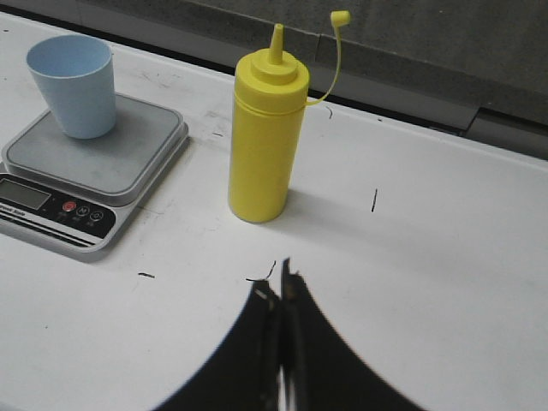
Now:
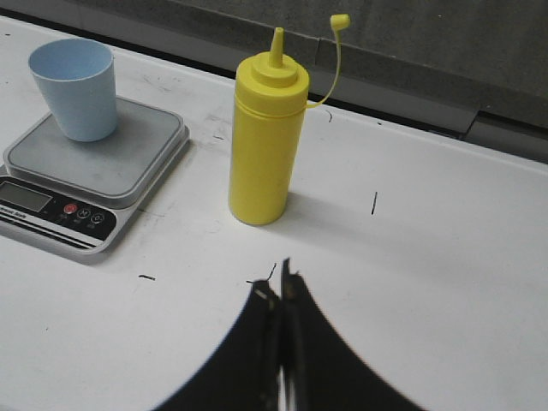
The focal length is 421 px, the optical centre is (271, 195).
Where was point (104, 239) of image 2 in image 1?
[103, 237]
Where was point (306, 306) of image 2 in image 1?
on the gripper
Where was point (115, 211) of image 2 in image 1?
[114, 209]
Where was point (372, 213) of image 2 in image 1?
[372, 211]
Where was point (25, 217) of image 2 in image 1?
[24, 214]
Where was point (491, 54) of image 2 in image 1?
[493, 50]
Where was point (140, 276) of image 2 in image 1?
[140, 273]
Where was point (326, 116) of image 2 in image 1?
[326, 113]
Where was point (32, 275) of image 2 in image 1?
[31, 273]
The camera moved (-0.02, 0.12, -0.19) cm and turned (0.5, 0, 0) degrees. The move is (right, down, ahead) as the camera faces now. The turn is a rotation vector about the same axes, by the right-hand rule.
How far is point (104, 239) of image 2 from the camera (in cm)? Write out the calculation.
Match in image 1: (103, 237)
Lens distortion: small
Corrected for the turn = (103, 237) rotated by (-0.5, 0, 0) degrees = (103, 241)
Parallax in y = 241 - 239 = 2 px, too small to triangulate
Depth by eye ~ 39.3 cm
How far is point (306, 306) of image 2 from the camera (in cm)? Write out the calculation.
Match in image 1: it moves with the camera, so can't triangulate
Depth by eye ~ 9.5 cm
